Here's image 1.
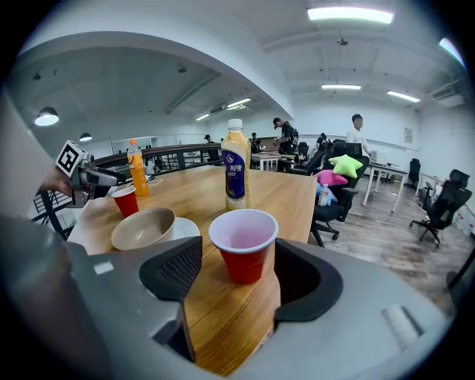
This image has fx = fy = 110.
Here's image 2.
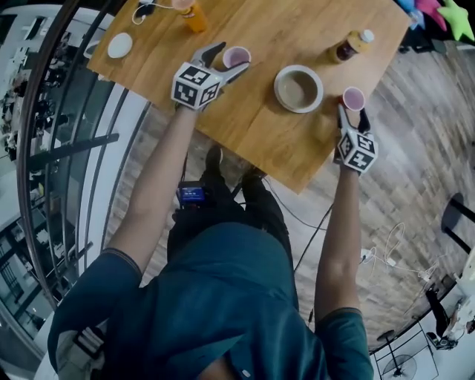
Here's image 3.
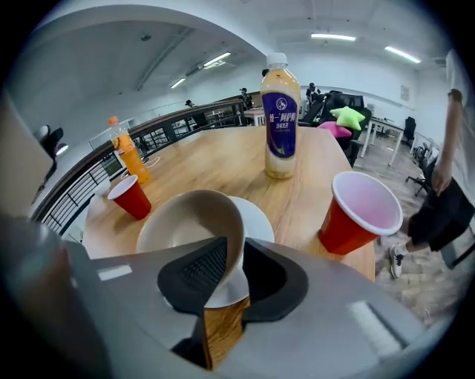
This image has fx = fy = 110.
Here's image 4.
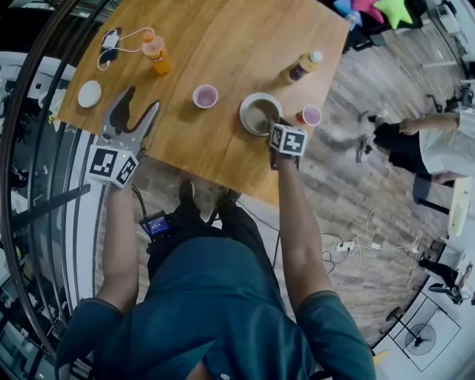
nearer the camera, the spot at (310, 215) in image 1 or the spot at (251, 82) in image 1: the spot at (310, 215) in image 1
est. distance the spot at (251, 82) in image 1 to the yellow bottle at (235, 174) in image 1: 2.4 metres
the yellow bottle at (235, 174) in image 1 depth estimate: 0.2 metres
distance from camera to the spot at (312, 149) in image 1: 4.3 metres
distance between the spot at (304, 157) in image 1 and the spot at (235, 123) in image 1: 5.1 metres
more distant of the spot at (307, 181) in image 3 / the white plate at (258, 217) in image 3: the spot at (307, 181) in image 3
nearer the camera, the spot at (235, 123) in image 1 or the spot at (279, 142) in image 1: the spot at (235, 123) in image 1
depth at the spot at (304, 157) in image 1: 4.3 metres
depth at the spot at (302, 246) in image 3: 0.1 metres
